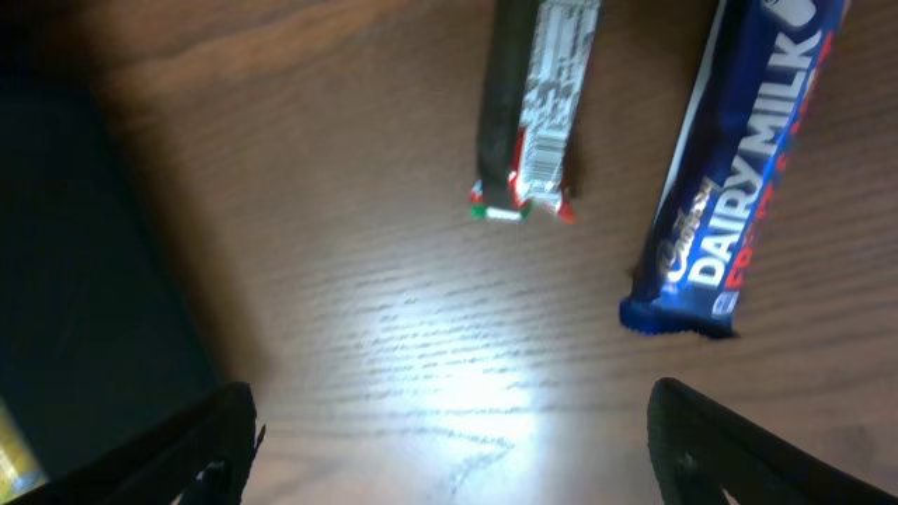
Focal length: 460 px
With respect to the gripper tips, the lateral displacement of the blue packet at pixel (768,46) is 9 cm right.
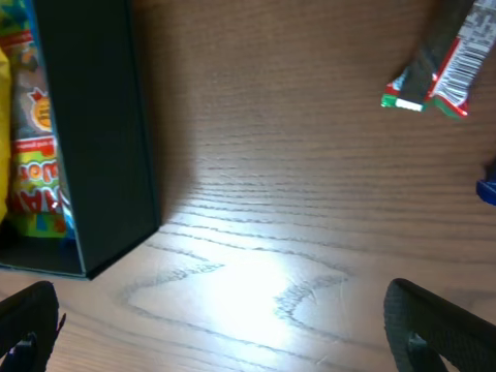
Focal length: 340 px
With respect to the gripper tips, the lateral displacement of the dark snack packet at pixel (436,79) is 10 cm right.
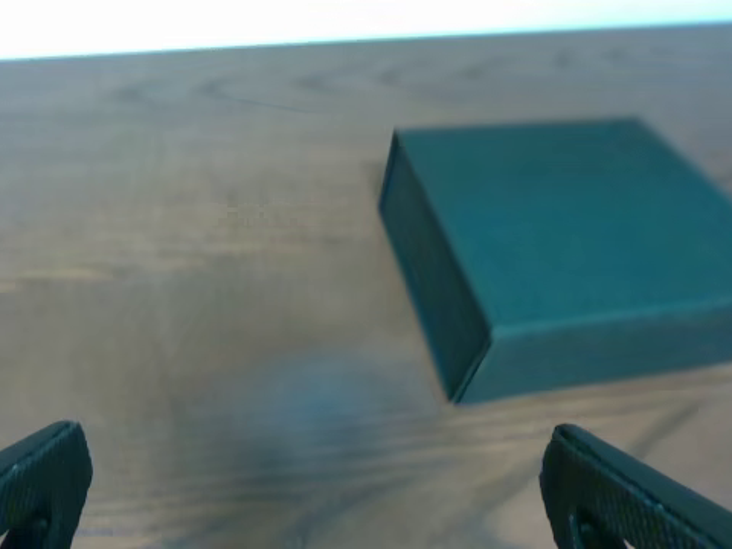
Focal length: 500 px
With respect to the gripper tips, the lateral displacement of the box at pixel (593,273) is 16 cm right.
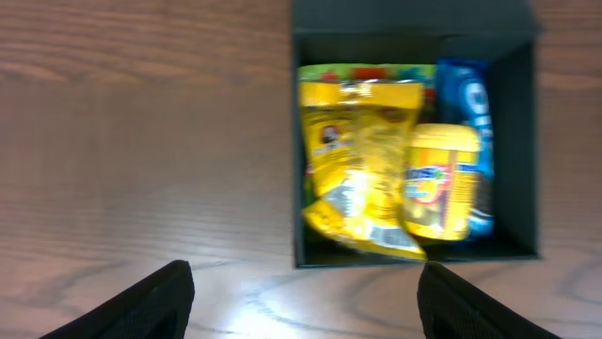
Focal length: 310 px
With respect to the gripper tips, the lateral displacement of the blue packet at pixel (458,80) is 14 cm right.
